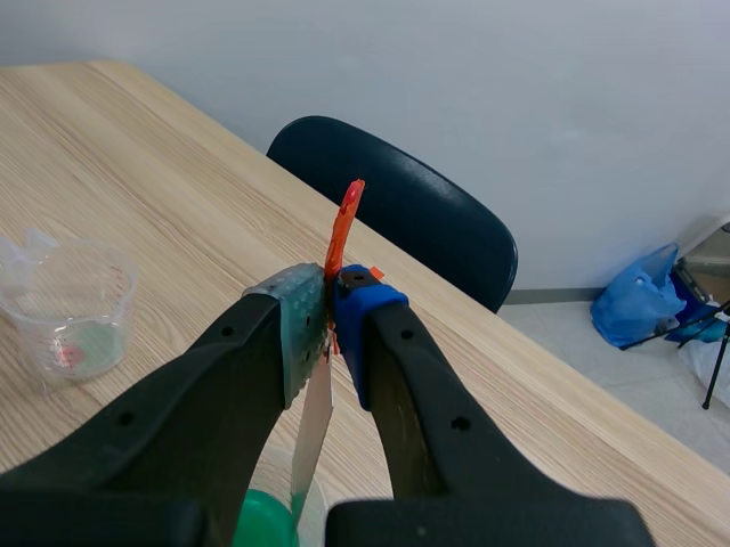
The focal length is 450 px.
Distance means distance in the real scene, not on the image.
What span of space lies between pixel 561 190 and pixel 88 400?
138.0 centimetres

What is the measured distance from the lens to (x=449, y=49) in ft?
3.192

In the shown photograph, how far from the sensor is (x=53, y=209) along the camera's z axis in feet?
1.645

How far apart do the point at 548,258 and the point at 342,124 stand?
1177 mm

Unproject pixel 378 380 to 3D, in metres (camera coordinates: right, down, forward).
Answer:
(0.001, 0.023, 0.095)

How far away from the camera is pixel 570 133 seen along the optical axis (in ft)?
4.091

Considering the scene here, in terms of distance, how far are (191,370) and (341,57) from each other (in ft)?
3.155

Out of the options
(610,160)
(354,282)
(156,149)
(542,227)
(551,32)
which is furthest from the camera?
(542,227)

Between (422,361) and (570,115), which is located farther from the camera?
(570,115)

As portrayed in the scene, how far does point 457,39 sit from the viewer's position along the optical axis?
96.1 centimetres

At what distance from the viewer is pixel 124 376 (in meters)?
0.383

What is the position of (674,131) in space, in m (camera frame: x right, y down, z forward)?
(0.930, -0.428, 1.352)

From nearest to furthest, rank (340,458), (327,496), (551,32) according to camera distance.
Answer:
(327,496) → (340,458) → (551,32)

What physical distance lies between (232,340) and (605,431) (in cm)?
52.8

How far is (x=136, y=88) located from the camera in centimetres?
75.3

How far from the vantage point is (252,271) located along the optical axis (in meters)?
0.519

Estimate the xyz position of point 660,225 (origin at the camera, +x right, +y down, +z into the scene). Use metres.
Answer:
(1.104, -0.176, 1.685)

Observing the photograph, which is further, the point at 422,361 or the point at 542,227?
the point at 542,227

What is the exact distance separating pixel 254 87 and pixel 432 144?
459 millimetres

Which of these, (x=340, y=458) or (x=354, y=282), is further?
(x=340, y=458)

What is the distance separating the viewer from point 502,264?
1.946 feet

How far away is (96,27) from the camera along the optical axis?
0.762 metres

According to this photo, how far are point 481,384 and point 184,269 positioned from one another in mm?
353
